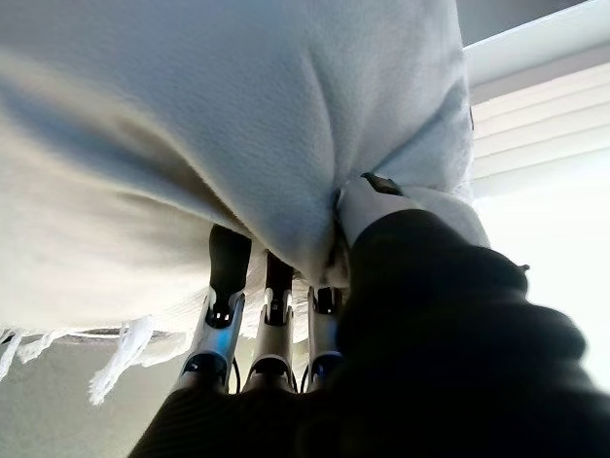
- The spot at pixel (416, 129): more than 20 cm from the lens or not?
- No
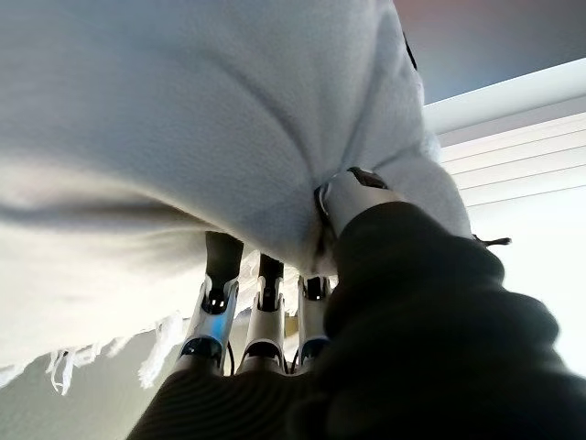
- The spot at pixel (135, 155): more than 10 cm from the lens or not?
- No
